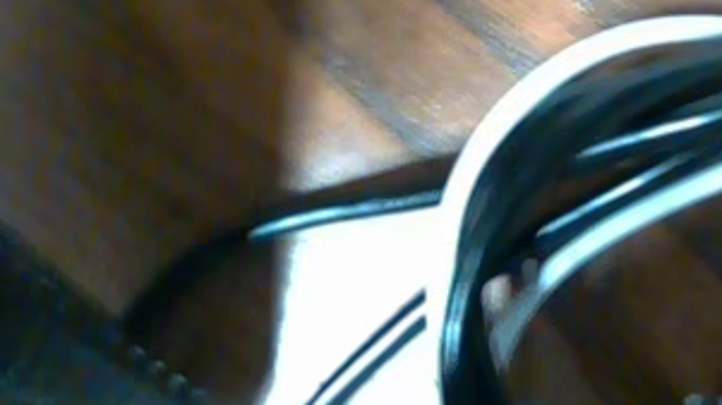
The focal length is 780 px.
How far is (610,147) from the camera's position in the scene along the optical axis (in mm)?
91

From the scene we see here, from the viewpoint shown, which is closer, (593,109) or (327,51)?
(593,109)

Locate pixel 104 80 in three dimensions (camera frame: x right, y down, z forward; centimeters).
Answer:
(-3.8, -1.9, 12.8)

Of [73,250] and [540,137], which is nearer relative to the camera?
[540,137]

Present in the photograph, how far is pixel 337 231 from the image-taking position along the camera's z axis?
116mm

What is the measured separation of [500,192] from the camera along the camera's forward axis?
9.5cm

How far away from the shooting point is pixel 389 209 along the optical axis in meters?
0.112

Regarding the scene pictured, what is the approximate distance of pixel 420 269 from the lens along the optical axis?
0.112 metres

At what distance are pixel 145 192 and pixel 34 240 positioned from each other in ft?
0.072

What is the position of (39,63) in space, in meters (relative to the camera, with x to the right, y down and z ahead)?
(-0.049, -0.022, 0.132)

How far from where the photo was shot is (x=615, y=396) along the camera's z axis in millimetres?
103

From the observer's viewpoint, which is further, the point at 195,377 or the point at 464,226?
the point at 195,377

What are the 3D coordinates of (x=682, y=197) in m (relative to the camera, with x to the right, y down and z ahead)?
(0.039, -0.001, 0.090)

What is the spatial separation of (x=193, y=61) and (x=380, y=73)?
0.096 ft

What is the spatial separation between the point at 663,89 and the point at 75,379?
0.077 m

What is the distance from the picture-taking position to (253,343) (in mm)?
124

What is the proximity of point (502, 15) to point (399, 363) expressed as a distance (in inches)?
2.03

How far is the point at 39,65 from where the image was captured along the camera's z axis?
132 millimetres

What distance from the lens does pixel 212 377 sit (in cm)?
12.7

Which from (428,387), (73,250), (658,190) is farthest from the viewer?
(73,250)

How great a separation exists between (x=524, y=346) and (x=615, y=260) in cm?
1.8

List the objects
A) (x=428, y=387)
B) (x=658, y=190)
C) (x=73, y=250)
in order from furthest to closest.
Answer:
(x=73, y=250) → (x=428, y=387) → (x=658, y=190)

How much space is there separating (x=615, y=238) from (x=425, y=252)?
0.028 m
